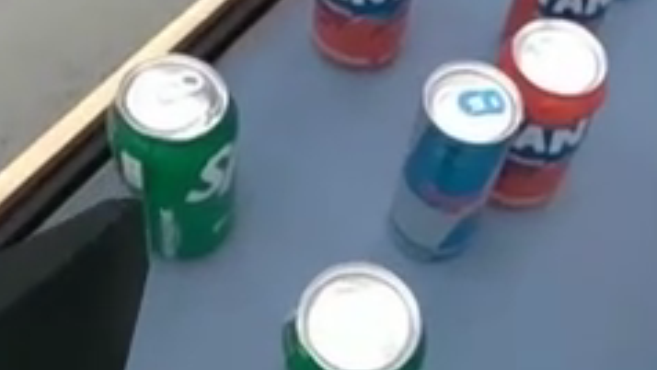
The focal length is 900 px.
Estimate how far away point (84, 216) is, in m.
0.099
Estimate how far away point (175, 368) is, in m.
0.497
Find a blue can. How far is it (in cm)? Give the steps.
Location: (473, 103)
Edge pixels: (412, 143), (496, 179)
Size in the image = sqrt((496 - 412)^2 + (179 - 143)^2) = 91 px
Physical size: about 4.9 cm
Depth = focal length * physical size / size in the image = 900 * 4.9 / 91 = 48.5 cm
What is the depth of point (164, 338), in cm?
50.6
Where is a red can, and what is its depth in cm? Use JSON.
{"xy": [553, 59], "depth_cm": 50.6}
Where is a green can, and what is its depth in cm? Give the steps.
Location: (172, 125)
Edge pixels: (114, 157), (233, 157)
Size in the image = 233 - 114 = 119 px
Physical size: about 6.1 cm
Depth = focal length * physical size / size in the image = 900 * 6.1 / 119 = 46.1 cm
